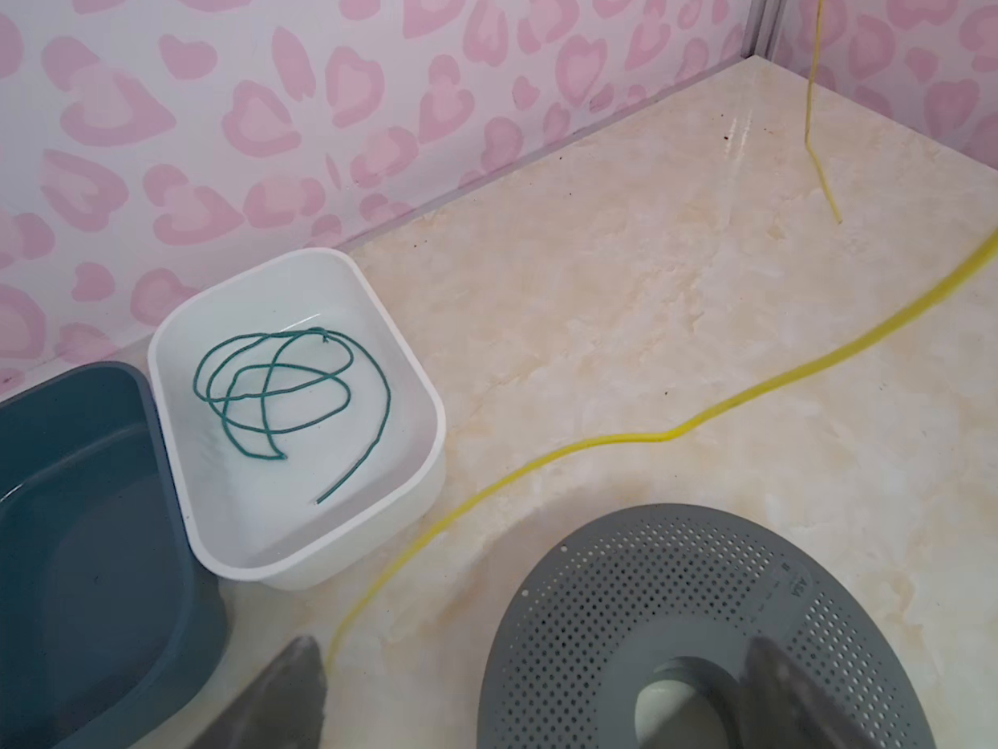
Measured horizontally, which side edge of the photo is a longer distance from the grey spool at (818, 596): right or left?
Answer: Left
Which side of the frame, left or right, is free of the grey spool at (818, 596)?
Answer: Left
